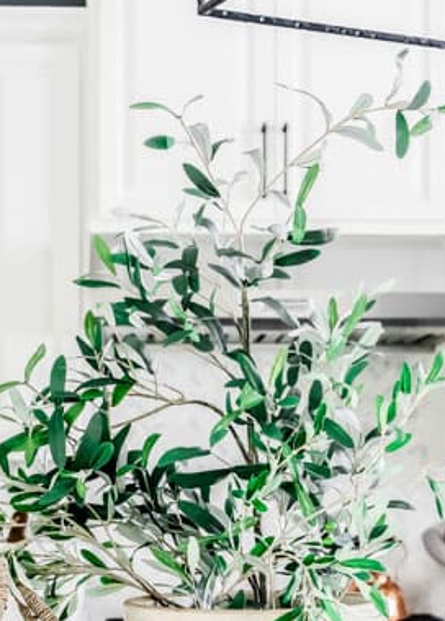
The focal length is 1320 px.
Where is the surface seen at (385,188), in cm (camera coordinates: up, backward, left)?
(30, -332, -40)

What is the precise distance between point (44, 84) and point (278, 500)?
2.54m

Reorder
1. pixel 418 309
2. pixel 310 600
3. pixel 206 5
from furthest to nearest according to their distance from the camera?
pixel 418 309 → pixel 206 5 → pixel 310 600

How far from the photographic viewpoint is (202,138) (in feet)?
3.42

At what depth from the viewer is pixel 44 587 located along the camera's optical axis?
43.2 inches

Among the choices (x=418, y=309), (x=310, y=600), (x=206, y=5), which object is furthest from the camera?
(x=418, y=309)

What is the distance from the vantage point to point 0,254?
3337mm

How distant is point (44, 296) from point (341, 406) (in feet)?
7.86

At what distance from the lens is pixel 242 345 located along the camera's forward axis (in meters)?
1.03

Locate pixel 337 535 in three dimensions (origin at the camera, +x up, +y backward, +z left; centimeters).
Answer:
(-17, -100, -9)

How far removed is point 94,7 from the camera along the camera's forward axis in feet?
10.9

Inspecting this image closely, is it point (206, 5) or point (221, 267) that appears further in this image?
point (206, 5)

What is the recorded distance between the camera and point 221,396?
3421mm

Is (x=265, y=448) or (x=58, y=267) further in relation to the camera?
(x=58, y=267)

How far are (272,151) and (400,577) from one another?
47.9 inches

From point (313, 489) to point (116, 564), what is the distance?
0.57 ft

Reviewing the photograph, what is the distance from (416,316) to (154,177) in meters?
0.72

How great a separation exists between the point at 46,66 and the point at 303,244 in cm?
243

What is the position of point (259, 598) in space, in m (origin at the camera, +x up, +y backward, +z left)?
(-0.23, -1.04, -0.03)

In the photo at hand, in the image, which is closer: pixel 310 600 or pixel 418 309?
pixel 310 600

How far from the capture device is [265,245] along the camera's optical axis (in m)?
1.05

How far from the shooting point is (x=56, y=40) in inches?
135

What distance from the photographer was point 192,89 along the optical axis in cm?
332
